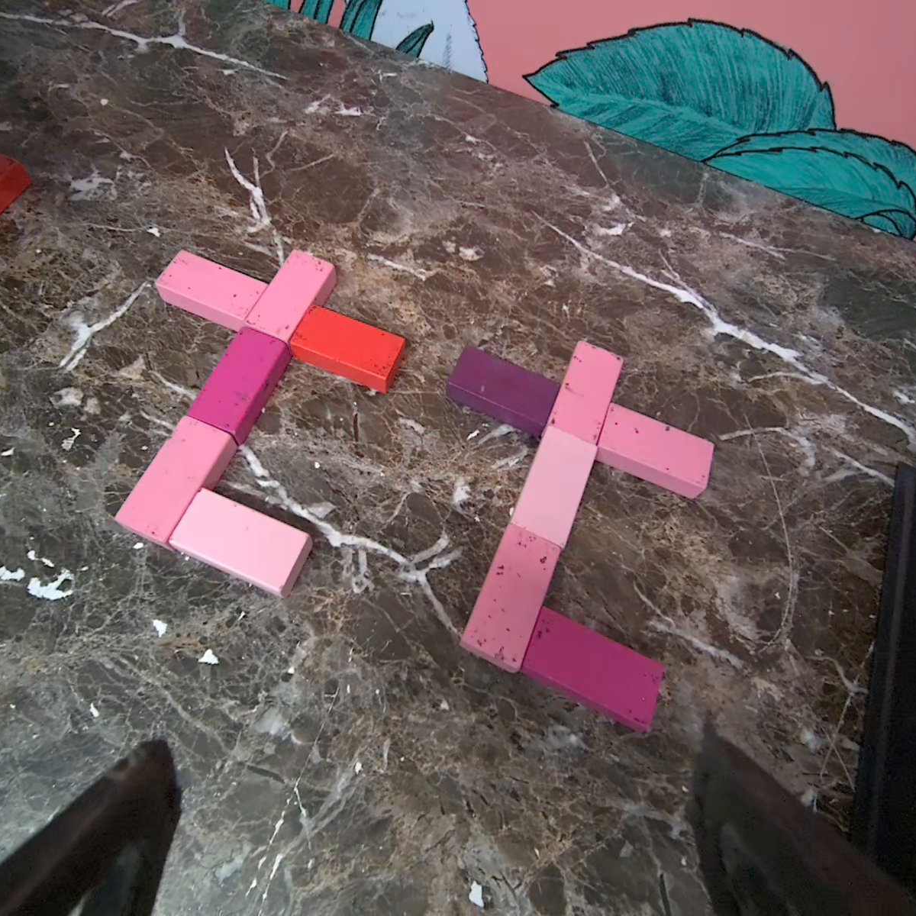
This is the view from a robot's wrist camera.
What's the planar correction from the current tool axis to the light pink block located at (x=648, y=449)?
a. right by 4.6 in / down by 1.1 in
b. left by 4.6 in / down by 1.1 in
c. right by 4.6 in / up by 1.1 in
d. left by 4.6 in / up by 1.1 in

a. right by 4.6 in / down by 1.1 in

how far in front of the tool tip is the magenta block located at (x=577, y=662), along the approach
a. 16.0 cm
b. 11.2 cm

b. 11.2 cm

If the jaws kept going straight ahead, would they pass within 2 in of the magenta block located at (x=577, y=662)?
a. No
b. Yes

a. No

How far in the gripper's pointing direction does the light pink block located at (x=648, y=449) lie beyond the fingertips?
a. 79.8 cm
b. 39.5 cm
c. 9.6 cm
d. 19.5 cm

d. 19.5 cm

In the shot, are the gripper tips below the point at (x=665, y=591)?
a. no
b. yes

b. yes

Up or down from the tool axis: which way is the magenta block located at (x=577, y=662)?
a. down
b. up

a. down

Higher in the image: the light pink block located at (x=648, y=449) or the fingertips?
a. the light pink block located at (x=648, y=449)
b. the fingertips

a. the light pink block located at (x=648, y=449)

